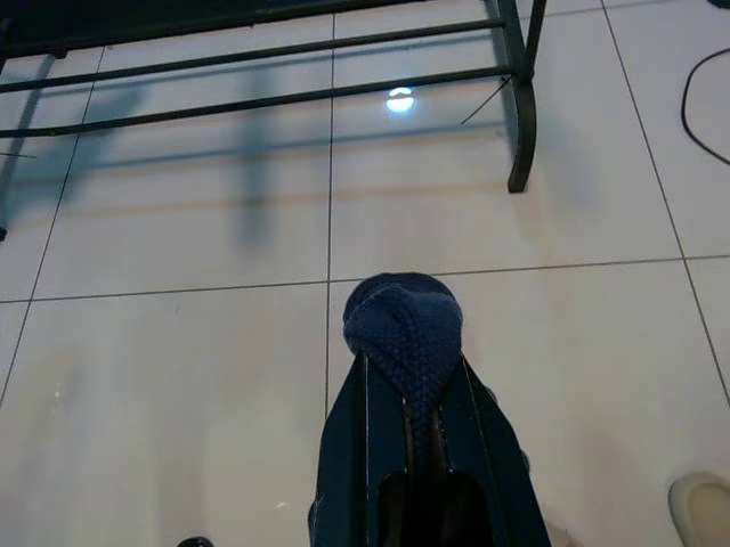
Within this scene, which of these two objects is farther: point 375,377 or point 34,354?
point 34,354

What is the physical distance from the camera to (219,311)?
79.3cm

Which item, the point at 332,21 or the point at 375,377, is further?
the point at 332,21

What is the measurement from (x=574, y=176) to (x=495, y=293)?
0.861ft

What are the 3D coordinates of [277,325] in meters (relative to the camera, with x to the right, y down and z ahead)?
(-0.150, 0.096, 0.769)

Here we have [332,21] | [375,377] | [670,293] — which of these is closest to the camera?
[375,377]

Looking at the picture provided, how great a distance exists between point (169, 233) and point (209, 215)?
0.082m

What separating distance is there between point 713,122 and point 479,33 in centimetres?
46.4

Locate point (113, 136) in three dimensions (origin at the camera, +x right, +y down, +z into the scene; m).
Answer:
(-0.545, -0.283, 0.978)

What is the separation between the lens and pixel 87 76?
2.932ft

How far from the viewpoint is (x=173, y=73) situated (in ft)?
3.359

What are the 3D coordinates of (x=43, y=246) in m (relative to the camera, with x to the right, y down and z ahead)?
(-0.635, -0.042, 0.893)

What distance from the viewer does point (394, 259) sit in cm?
78.7

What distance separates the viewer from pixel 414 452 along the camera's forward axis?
0.228 feet

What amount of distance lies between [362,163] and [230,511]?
2.031 feet

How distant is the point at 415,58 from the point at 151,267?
66.9 cm

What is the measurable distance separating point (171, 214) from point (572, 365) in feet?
2.466

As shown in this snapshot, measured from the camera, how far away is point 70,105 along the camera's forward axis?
3.385 feet

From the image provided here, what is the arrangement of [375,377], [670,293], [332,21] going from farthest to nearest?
[332,21] > [670,293] > [375,377]

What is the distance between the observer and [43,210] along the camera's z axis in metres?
0.927

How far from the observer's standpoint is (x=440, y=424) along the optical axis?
7.3cm

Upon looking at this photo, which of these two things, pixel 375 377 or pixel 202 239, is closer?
pixel 375 377

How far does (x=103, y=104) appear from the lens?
3.340 ft
